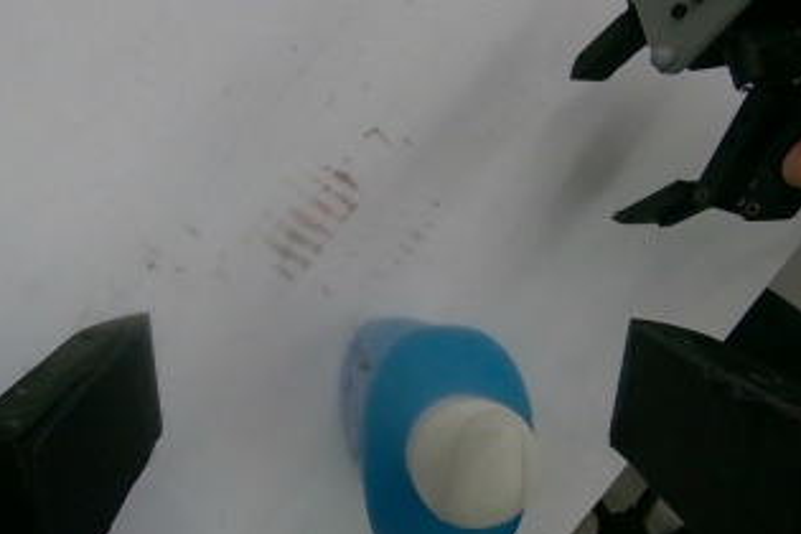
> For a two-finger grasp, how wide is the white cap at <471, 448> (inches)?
approx. 1.2 in
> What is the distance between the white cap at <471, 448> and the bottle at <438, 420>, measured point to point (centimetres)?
approx. 1.1 cm
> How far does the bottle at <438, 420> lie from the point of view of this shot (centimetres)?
approx. 13.9 cm
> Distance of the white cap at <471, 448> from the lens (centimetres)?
approx. 13.0 cm
